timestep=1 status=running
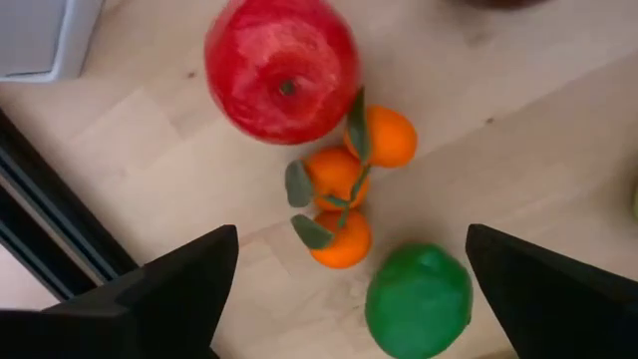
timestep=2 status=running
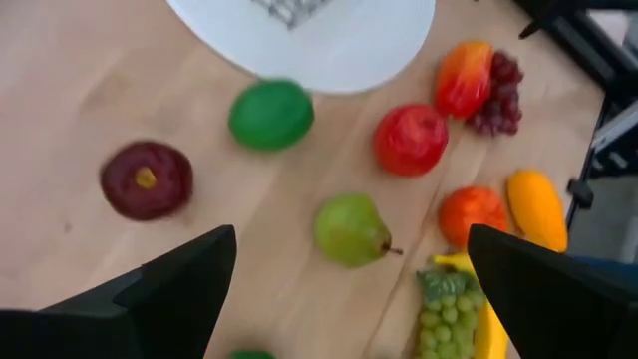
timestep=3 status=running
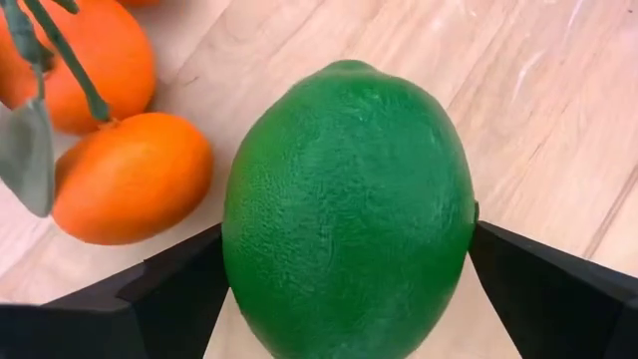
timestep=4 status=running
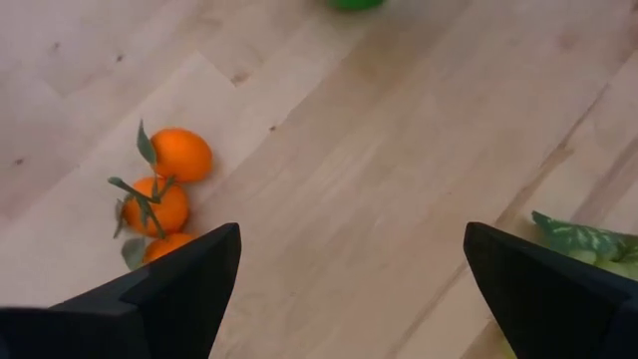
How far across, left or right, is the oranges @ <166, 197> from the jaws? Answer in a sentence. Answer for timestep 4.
The off-center distance of the oranges @ <166, 197> from the gripper centerline is 11.6 centimeters left.
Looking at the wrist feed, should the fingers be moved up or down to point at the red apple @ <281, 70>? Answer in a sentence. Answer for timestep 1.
In the wrist camera image, pointing straight at the red apple @ <281, 70> requires the gripper to move up.
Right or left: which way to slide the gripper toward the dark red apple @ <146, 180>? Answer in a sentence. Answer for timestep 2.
The dark red apple @ <146, 180> is positioned to the gripper's left.
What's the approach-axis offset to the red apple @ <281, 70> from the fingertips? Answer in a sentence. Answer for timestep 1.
In the gripper's forward direction, the gap from the tips to the red apple @ <281, 70> measures 4.8 centimeters.
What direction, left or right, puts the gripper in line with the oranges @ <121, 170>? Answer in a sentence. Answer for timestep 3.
The lateral correction needed for the oranges @ <121, 170> is to the left.
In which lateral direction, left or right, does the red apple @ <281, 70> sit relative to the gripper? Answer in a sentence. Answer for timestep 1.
The lateral correction needed for the red apple @ <281, 70> is to the left.
